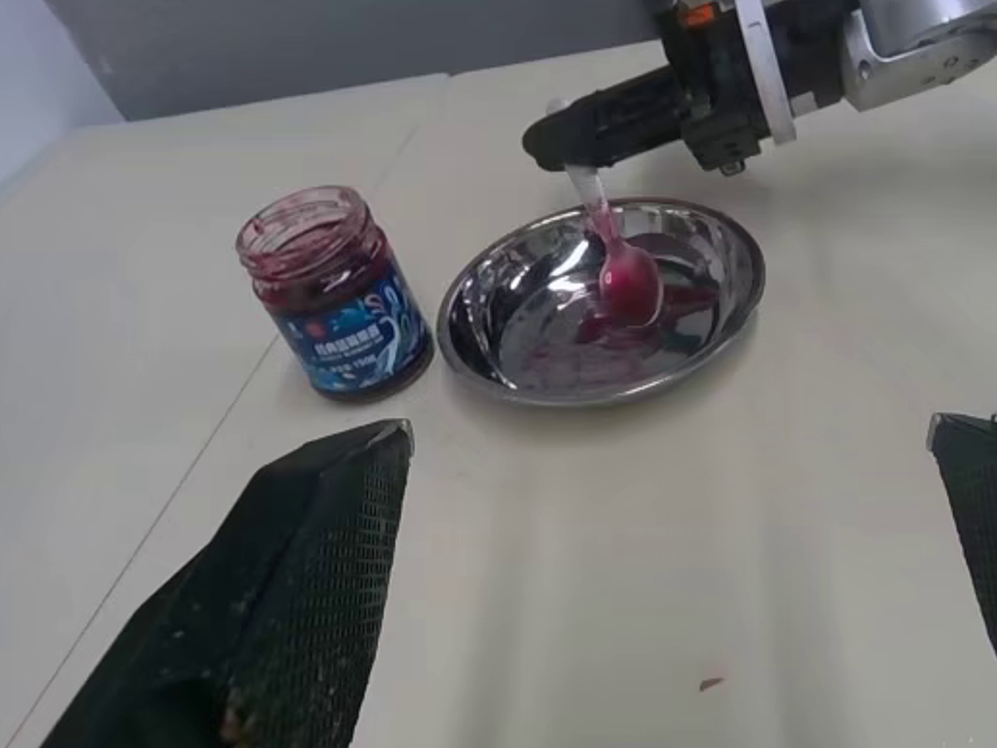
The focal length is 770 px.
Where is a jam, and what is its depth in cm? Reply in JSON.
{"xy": [317, 257], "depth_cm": 29.3}
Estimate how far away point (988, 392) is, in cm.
27.8
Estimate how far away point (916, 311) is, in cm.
31.6
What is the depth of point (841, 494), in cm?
25.6
